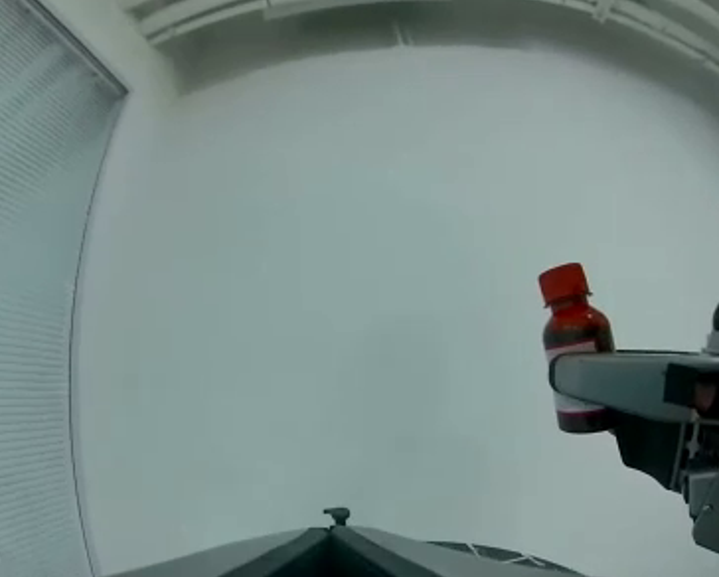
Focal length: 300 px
The spot at <368, 164> is less than 1.3 metres from camera, true?

yes

Distance from the spot at <259, 467> to the spot at <526, 141>? Reply in plain English.

The real-world distance between the spot at <526, 141> and the spot at <259, 467> is approximately 1.470 metres.

The spot at <459, 238> is how far from the spot at <287, 449>? Reply in plain English.

distance from the spot at <287, 449> to the spot at <459, 238> is roughly 0.843 metres

dist the spot at <399, 425> to the spot at <348, 321>? Reply in plain English.

A straight line from the spot at <399, 425> to the spot at <348, 321> would be 0.344 metres long.

For this image, determine the depth of the spot at <348, 321>. Reply in plain English.

The spot at <348, 321> sits 0.889 metres from the camera.

Let me know the depth of the spot at <259, 467>. Reply in plain English.

In camera coordinates, the spot at <259, 467> has a depth of 0.771 metres.

More than 0.4 metres between the camera and the spot at <399, 425>?

yes

